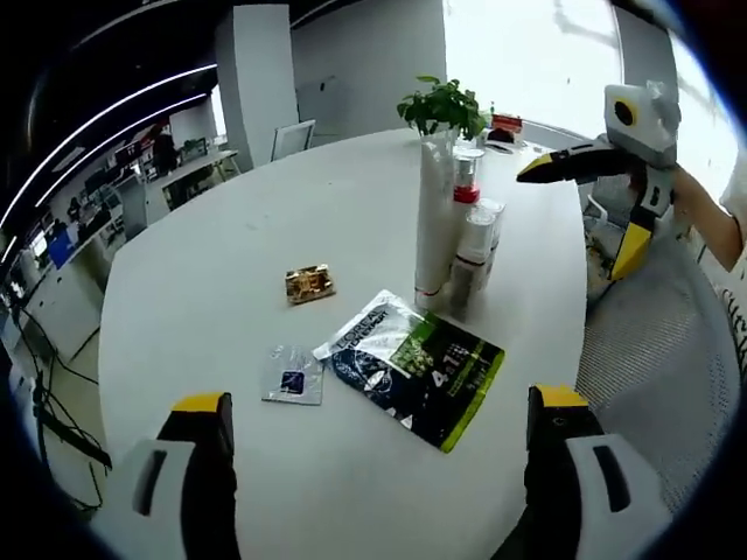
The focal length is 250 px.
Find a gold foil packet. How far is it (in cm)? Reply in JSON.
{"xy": [307, 285], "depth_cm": 31.6}
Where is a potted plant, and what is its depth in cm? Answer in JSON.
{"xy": [447, 107], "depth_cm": 77.1}
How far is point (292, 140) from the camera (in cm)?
109.7
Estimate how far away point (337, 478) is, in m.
0.14
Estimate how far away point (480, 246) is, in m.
0.20
